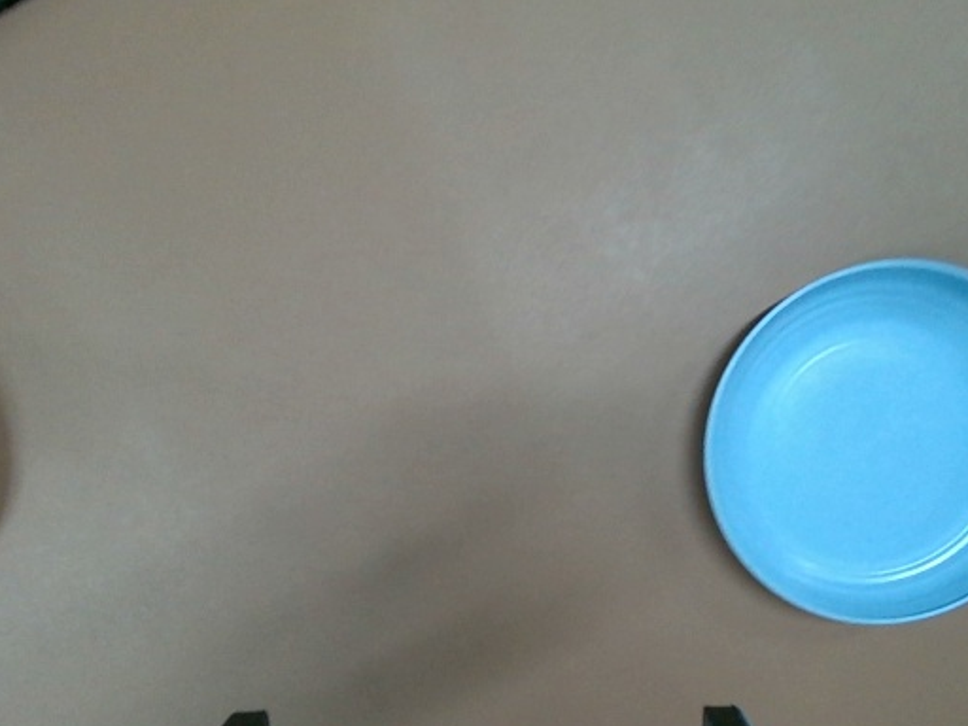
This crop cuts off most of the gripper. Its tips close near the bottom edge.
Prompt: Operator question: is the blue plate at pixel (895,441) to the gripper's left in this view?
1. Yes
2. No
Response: 2.

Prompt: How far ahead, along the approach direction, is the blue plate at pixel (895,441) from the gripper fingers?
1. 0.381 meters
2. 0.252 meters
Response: 2.

